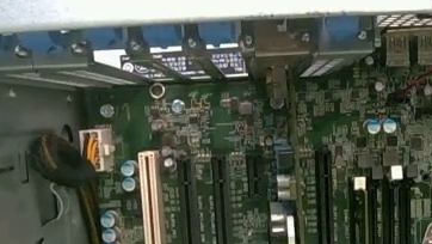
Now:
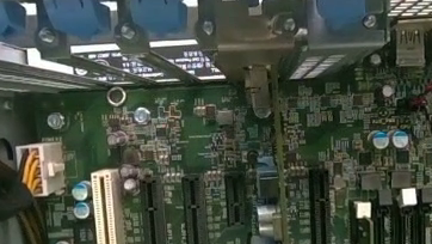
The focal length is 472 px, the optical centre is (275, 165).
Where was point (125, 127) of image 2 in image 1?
[164, 116]
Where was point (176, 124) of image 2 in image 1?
[205, 114]
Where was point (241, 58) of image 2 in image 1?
[268, 61]
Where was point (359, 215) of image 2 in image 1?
[356, 188]
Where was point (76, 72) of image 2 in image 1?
[137, 70]
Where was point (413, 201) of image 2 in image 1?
[400, 176]
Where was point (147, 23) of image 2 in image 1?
[207, 36]
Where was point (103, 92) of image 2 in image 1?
[146, 87]
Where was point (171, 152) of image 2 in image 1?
[201, 137]
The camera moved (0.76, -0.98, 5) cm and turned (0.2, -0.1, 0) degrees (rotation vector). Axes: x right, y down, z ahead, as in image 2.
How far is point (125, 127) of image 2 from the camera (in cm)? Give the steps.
Match in image 1: (164, 116)
Lens distortion: small
Corrected for the turn = (164, 116) rotated by (-0.2, 0.1, 0) degrees = (165, 118)
Parallax in x = 165 - 125 = 40 px
Pixels from centre = 165 - 275 = -110 px
Depth = (focal length × move right - pixels from centre × move ahead) / parallax = (472 × 0.76 - (-110) × 5) / 40 = (358.72 - (-550)) / 40 = 908.72 / 40 = 22.7 cm
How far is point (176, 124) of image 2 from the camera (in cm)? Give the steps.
Match in image 1: (205, 114)
Lens distortion: small
Corrected for the turn = (205, 114) rotated by (-0.2, 0.1, 0) degrees = (206, 116)
Parallax in x = 206 - 176 = 30 px
Pixels from centre = 206 - 275 = -69 px
Depth = (focal length × move right - pixels from centre × move ahead) / parallax = (472 × 0.76 - (-69) × 5) / 30 = (358.72 - (-345)) / 30 = 703.72 / 30 = 23.5 cm
